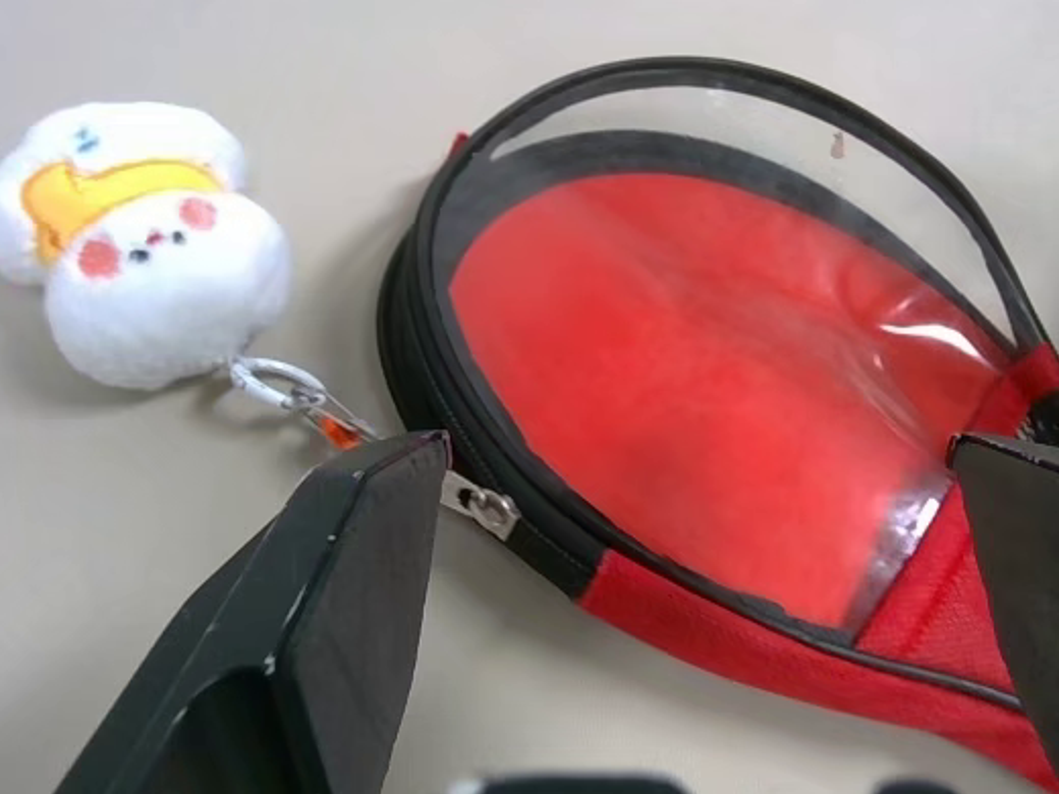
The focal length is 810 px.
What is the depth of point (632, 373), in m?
0.190
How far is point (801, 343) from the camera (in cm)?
21.0
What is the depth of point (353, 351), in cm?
18.9
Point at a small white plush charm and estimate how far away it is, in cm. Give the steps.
Location: (117, 208)
Opposite edges: (41, 122), (242, 353)
Span in pixels = √((242 - 41)² + (353 - 122)²) = 306 px
Physical span ≈ 6.4 cm
Distance = focal length × physical span / span in pixels = 810 × 6.4 / 306 = 16.9 cm
